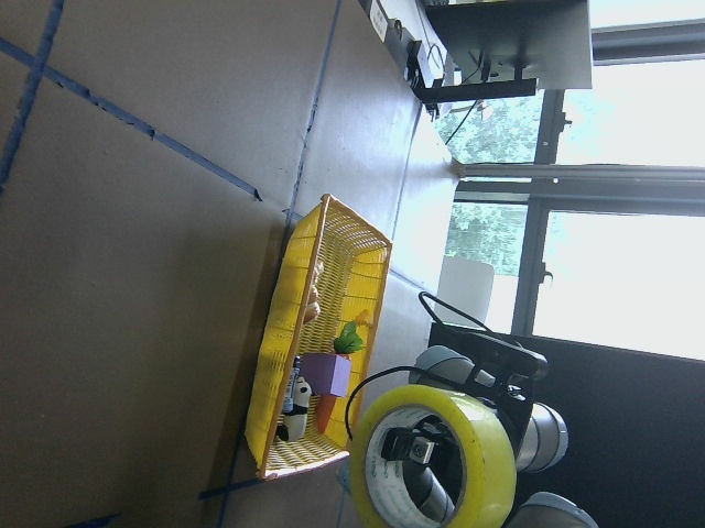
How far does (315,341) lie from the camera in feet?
2.83

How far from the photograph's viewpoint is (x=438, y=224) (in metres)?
1.43

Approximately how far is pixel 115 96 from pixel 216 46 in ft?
0.53

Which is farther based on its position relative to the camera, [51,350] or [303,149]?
[303,149]

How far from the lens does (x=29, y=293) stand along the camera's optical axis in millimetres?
429

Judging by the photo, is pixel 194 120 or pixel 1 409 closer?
pixel 1 409

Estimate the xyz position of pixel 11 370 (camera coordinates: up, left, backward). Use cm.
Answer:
(-8.5, 28.2, -42.2)

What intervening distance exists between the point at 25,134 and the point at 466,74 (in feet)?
3.87

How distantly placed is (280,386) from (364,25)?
64.8cm

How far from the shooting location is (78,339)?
1.553 feet

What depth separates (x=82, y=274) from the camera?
0.47 m

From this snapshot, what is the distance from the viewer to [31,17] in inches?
16.07

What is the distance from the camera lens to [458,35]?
117.3cm

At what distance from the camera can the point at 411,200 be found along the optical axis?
4.020 ft

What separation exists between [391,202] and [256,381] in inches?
21.51

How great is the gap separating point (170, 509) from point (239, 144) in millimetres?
450

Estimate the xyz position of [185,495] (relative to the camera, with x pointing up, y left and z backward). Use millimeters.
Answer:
(-279, 204, -623)

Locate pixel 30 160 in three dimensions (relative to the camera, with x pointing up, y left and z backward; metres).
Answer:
(0.088, 0.265, -0.419)

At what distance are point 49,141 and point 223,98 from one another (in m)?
0.23

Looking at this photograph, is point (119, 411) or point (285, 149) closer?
point (119, 411)

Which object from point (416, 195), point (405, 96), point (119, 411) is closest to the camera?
point (119, 411)

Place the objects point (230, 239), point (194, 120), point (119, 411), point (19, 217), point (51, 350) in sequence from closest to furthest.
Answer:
point (19, 217) → point (51, 350) → point (119, 411) → point (194, 120) → point (230, 239)

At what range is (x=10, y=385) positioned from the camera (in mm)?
422
